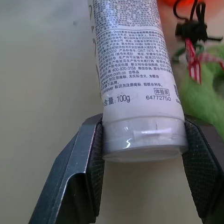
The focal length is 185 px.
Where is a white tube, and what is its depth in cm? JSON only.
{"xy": [132, 79], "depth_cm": 8.3}
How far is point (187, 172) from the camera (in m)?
0.081
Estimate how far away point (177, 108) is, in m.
0.084
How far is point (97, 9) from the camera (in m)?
0.109
